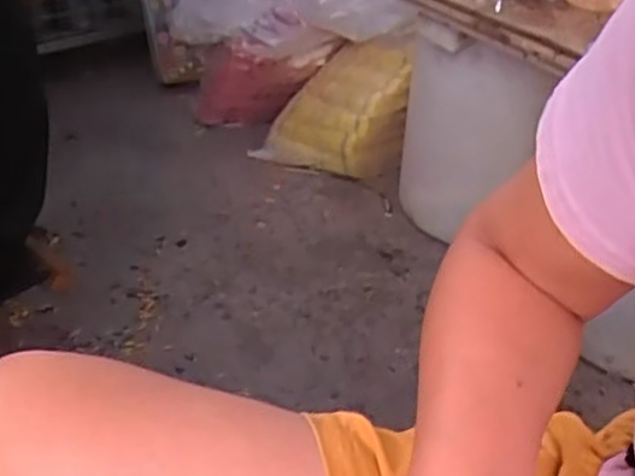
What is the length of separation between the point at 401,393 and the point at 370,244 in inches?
13.66

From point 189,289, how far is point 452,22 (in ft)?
1.95

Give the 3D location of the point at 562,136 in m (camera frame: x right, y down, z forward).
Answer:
(0.101, -0.042, 0.320)

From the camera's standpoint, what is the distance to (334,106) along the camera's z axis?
1.51m

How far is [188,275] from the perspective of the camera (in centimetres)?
132.9

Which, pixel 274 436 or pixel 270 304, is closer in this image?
pixel 274 436

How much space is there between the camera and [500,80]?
1.24 metres

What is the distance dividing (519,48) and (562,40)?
0.187ft

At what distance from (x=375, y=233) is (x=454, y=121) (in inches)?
10.63

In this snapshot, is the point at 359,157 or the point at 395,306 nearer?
the point at 395,306

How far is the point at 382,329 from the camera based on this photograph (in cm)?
126.0

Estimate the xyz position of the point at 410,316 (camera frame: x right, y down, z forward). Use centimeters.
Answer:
(15.3, 12.9, 128.9)

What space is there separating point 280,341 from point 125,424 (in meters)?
0.83

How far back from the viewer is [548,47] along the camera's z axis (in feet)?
3.35

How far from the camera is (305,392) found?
3.837 feet

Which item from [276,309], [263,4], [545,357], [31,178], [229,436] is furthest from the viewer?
[263,4]

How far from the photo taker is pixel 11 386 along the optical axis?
40.3cm

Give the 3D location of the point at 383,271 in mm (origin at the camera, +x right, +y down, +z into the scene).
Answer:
(117, 59, 1382)

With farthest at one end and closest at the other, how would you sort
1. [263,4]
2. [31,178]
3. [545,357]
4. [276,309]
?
1. [263,4]
2. [276,309]
3. [31,178]
4. [545,357]

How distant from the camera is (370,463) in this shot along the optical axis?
0.42 m

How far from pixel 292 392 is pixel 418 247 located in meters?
0.41

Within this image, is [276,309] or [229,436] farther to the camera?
[276,309]

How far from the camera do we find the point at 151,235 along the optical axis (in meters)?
1.37
